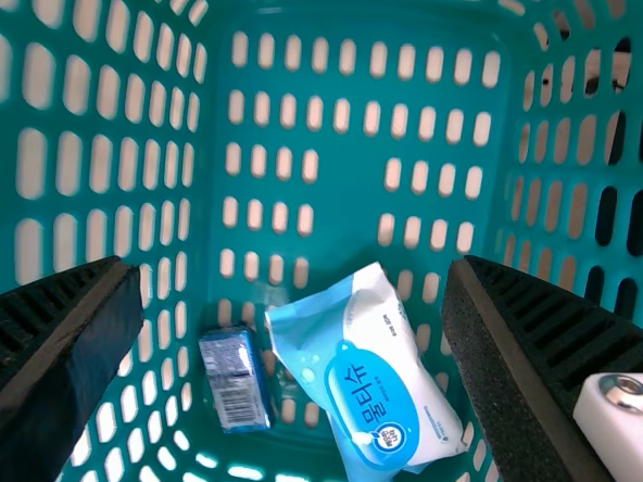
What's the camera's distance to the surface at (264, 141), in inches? Maybe 11.3 in.
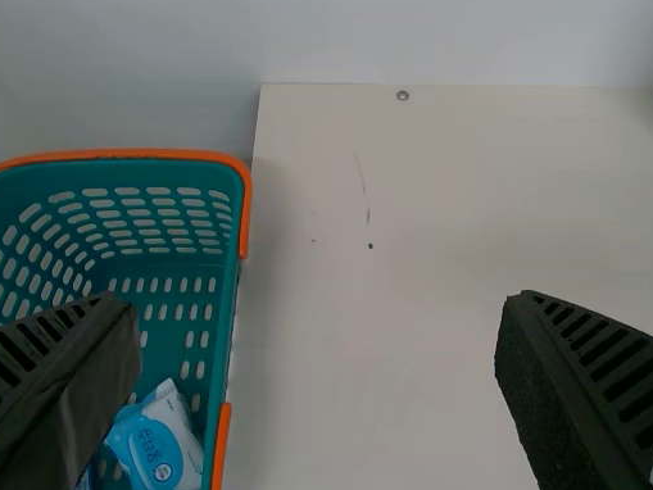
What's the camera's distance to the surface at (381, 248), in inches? Maybe 19.7 in.
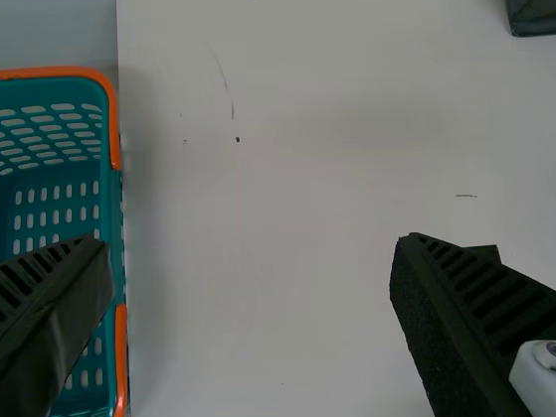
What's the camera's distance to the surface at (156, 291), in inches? Maybe 15.2 in.
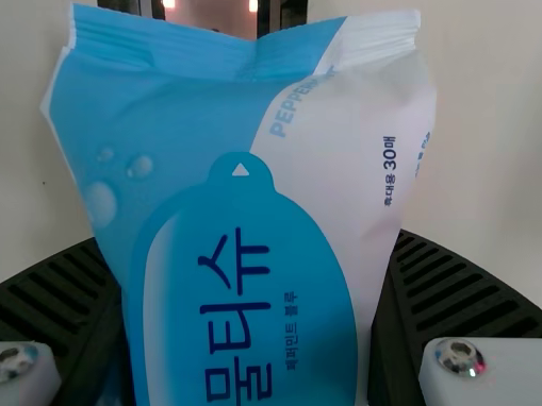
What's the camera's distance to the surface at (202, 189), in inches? Maybe 3.2 in.
